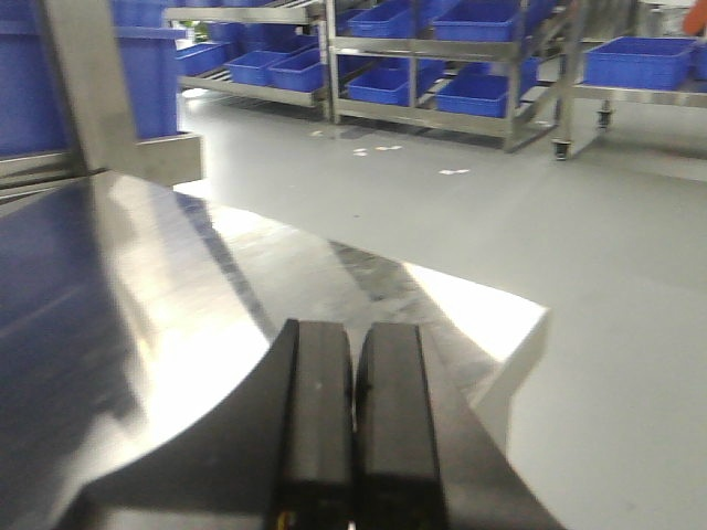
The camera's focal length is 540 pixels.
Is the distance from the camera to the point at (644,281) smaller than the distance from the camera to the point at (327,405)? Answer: No
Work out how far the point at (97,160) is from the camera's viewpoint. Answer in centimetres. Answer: Approximately 70.9cm
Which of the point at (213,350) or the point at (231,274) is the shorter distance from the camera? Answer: The point at (213,350)
